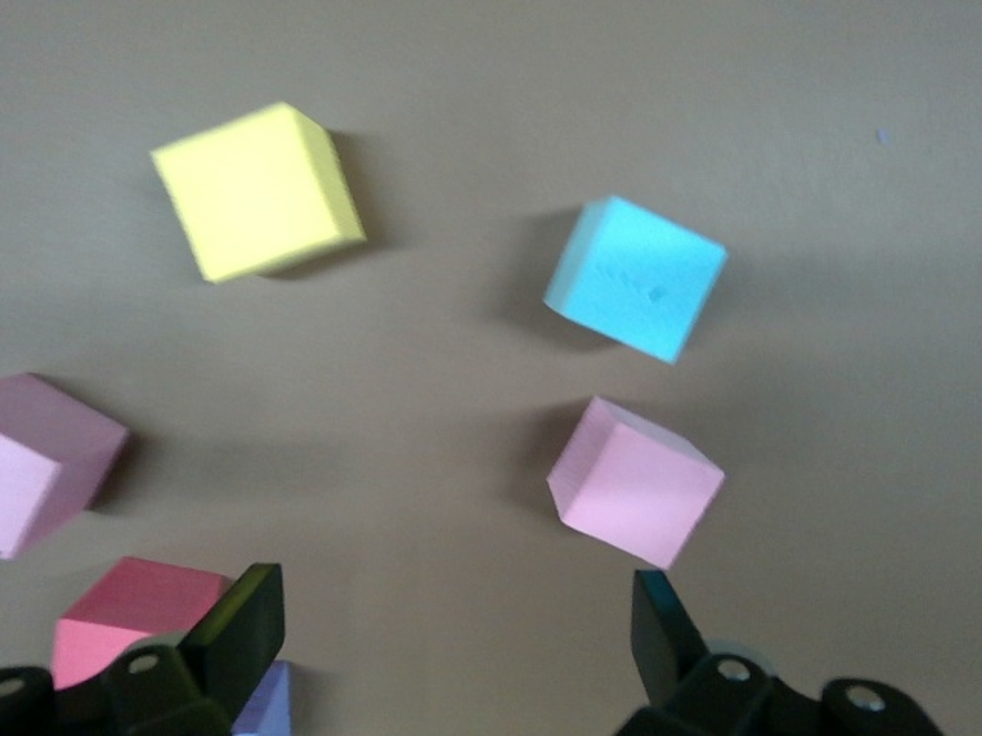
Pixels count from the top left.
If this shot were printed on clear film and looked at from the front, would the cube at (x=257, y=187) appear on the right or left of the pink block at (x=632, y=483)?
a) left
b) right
a

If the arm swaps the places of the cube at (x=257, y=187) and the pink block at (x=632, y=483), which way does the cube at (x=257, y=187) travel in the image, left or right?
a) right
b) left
a

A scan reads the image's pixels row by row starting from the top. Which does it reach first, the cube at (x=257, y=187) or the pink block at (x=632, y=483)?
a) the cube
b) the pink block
a

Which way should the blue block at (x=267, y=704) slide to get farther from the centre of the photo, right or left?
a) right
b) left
b

